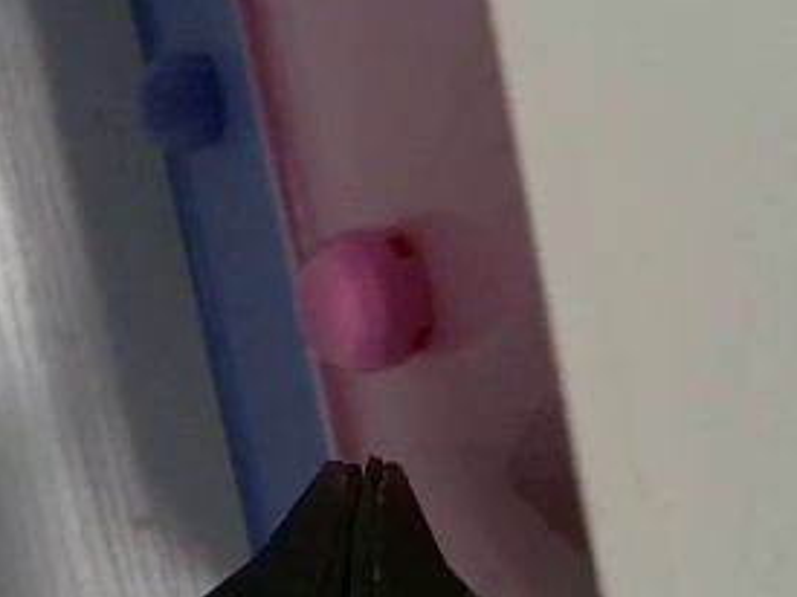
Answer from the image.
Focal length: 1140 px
The estimated depth of the blue knob from the camera is 0.21 m.
Relative to the camera, the pink cap sits at a depth of 0.14 m.
